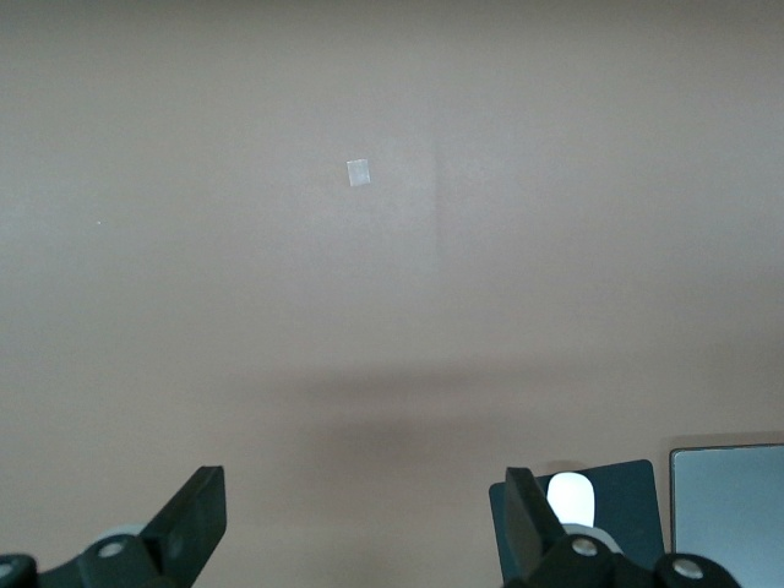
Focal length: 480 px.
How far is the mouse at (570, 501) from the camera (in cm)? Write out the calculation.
Actual span ≈ 6.1 cm
Edge pixels: (568, 523), (575, 473)
Span in the image = √((575 - 568)² + (523 - 473)²) = 50 px
Depth = focal length × actual span / span in the image = 480 × 6.1 / 50 = 58.6 cm
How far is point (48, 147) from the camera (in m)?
0.57
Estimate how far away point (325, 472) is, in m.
0.60
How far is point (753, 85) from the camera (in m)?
0.54
